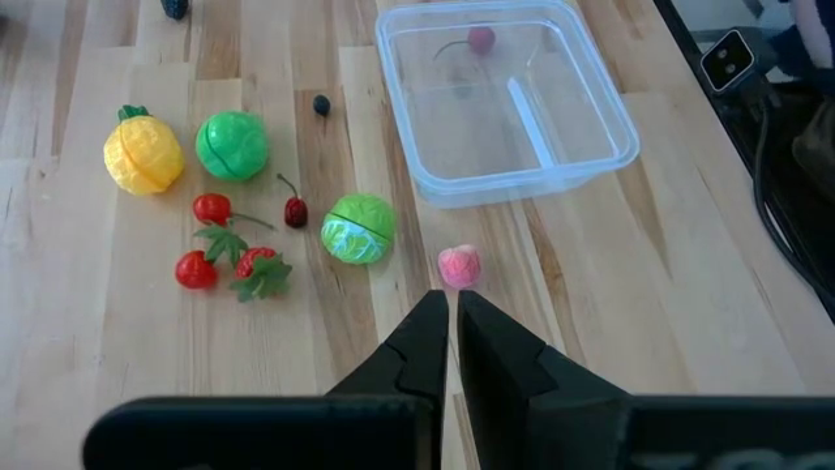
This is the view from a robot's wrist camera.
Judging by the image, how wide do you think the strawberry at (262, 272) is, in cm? A grasp on the strawberry at (262, 272) requires a jaw opening of about 3.2 cm.
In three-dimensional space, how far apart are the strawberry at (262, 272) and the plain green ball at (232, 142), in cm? The distance separating the strawberry at (262, 272) and the plain green ball at (232, 142) is roughly 9.7 cm.
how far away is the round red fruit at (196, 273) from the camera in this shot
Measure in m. The round red fruit at (196, 273) lies at roughly 0.284 m from the camera.
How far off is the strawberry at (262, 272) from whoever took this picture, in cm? The depth of the strawberry at (262, 272) is 28.4 cm.
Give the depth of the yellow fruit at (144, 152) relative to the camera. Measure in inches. The distance between the lens and the yellow fruit at (144, 152) is 11.4 in.
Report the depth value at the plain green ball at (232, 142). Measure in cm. The plain green ball at (232, 142) sits 30.1 cm from the camera.
